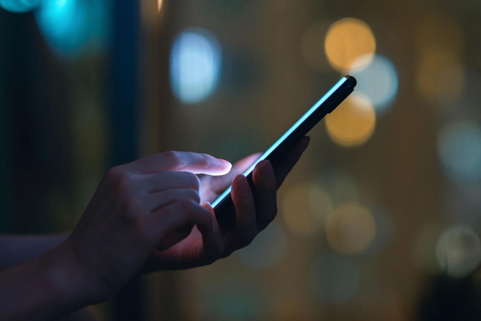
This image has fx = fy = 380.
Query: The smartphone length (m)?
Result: about 0.145 m
